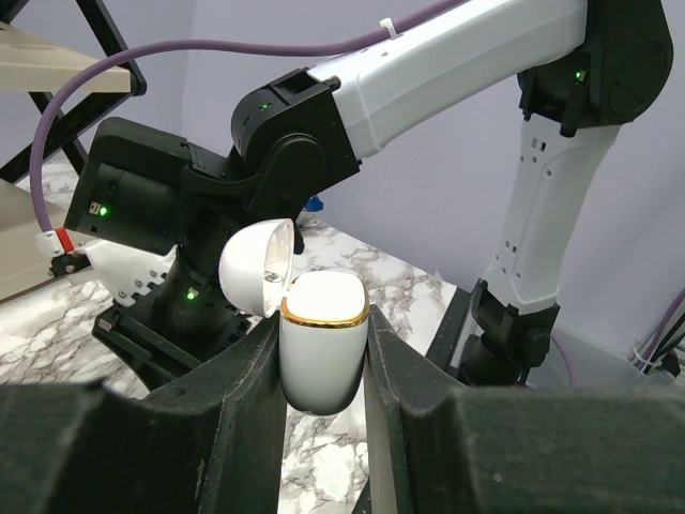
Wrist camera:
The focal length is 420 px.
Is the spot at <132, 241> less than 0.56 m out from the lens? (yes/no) Yes.
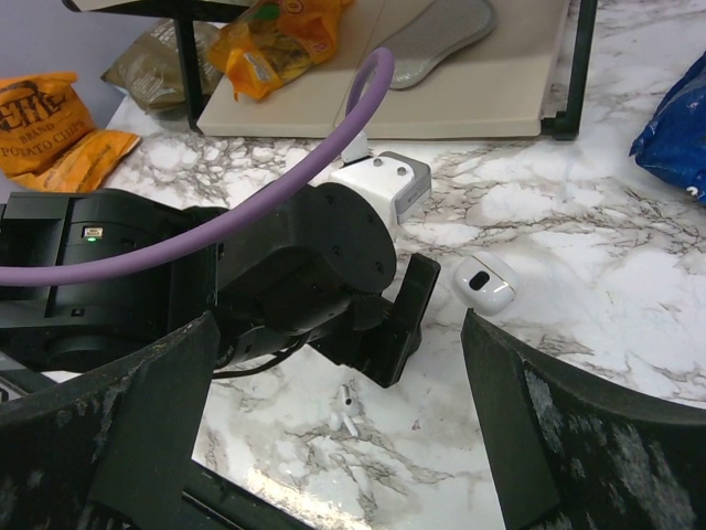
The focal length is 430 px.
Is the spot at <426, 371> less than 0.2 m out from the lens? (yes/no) No.
